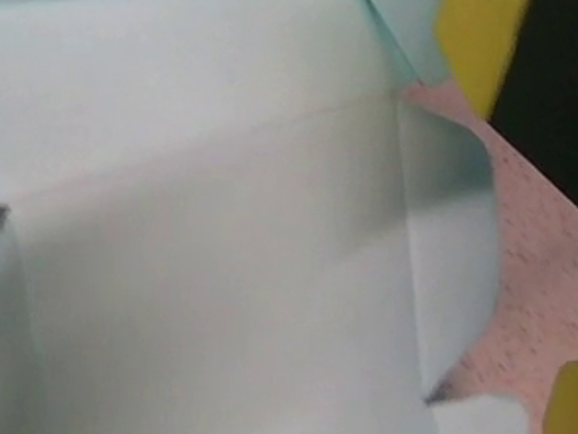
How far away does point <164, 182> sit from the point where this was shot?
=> 16.8cm
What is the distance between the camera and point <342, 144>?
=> 22.3cm
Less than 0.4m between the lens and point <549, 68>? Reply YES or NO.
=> YES
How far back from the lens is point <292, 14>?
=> 21.1cm
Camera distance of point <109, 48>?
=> 16.0cm
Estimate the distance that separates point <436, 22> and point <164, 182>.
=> 10.3cm
